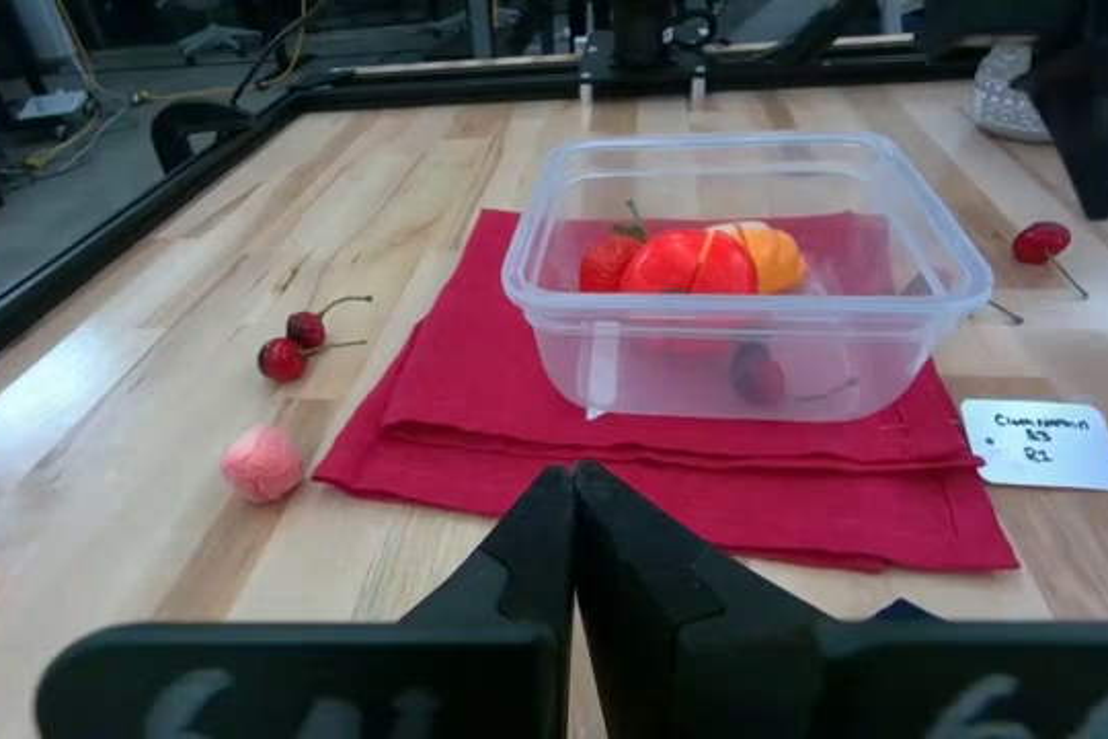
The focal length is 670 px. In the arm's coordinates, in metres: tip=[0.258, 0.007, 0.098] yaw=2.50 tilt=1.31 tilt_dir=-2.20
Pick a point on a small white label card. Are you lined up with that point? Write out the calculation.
Small white label card: pixel (1043, 442)
Going straight down, the gripper lands: below the image
Error right in the image ≈ 0.194 m
Error up in the image ≈ 0.116 m
Image right, in the arm's axes = (cos(yaw), sin(yaw)) = (cos(2.50), sin(2.50)) = (-0.801, 0.598)
Image up, in the arm's axes = (-sin(yaw), cos(yaw)) = (-0.598, -0.801)
Move = error right × image right + error up × image up = 0.194 × (-0.801, 0.598) + 0.116 × (-0.598, -0.801) = (-0.225, 0.023) m
Target = tip + move = (0.258, 0.007) + (-0.225, 0.023) = (0.033, 0.030) m
Length of the move = √((-0.225)² + 0.023²) = 0.226 m
Lined up (within 0.02 m)? 0.226 ≥ 0.02, so no
